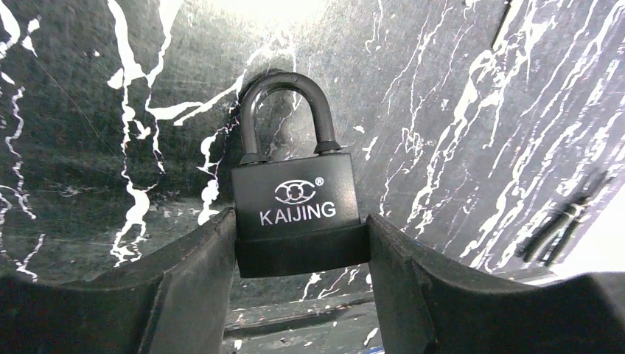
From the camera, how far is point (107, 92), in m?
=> Maybe 0.121 m.
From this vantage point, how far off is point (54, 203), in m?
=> Looks like 0.131 m.
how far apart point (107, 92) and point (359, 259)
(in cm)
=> Somewhere around 12.0 cm.
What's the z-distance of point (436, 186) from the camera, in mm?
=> Roughly 259 mm.
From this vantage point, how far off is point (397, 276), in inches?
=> That's 3.9 in.
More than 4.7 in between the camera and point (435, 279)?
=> No
